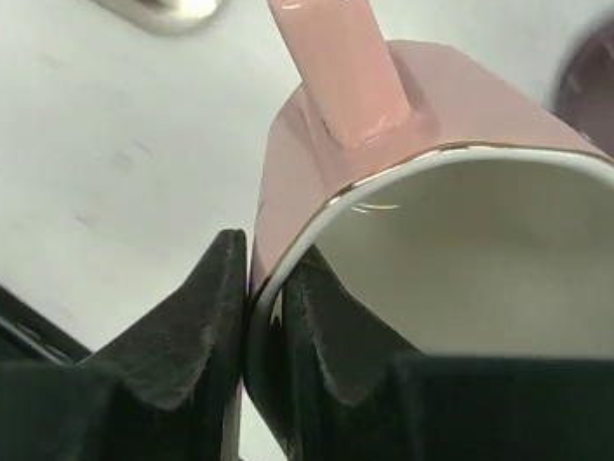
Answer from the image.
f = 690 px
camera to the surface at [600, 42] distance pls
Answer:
about 28.9 cm
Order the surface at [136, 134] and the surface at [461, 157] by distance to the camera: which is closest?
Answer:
the surface at [461, 157]
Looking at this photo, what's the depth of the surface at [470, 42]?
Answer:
about 37.2 cm
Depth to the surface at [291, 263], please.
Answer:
about 11.1 cm
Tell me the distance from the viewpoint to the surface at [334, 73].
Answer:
about 10.8 cm
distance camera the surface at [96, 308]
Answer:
about 41.8 cm
